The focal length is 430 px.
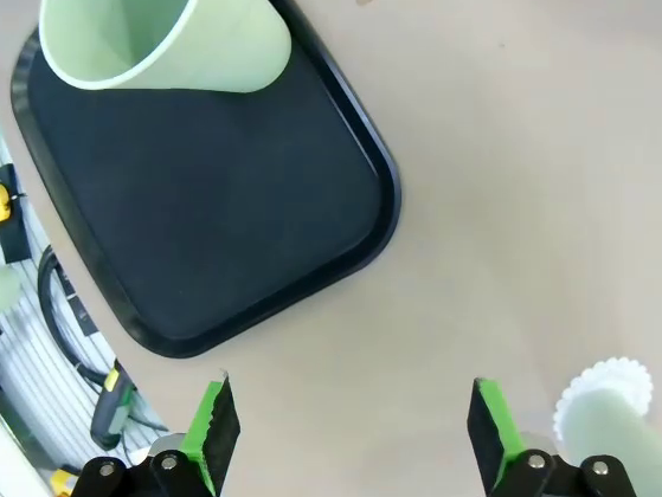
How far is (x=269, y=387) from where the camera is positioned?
0.349 meters

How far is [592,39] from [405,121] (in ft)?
0.501

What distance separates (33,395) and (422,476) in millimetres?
690

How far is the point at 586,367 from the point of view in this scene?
29.5 cm

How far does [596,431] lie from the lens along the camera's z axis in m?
0.265

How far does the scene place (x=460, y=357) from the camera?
1.024 feet

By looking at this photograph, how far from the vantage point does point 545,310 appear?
0.955 ft

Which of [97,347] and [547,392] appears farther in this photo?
[97,347]

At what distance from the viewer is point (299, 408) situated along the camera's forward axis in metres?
0.349

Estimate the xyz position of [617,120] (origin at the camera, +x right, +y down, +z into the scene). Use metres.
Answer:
(0.202, -0.095, 0.249)

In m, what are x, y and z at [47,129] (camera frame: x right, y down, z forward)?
(-0.261, -0.113, 0.327)

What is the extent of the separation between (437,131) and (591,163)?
11.4 centimetres

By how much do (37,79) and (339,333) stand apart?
1.191ft

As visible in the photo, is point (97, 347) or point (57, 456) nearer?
point (97, 347)

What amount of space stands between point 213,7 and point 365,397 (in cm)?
29.5

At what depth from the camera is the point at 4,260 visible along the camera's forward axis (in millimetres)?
563

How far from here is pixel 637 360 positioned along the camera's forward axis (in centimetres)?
28.4

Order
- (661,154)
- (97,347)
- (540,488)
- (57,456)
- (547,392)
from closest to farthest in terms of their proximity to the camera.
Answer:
(540,488)
(661,154)
(547,392)
(97,347)
(57,456)

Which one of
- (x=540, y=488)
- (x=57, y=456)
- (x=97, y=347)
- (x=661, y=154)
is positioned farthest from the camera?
(x=57, y=456)

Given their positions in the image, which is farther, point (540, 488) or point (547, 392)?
point (547, 392)

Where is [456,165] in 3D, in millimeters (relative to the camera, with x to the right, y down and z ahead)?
(85, -57, 280)

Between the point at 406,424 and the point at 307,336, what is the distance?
11.3 centimetres

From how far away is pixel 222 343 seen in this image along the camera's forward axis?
34.6 centimetres
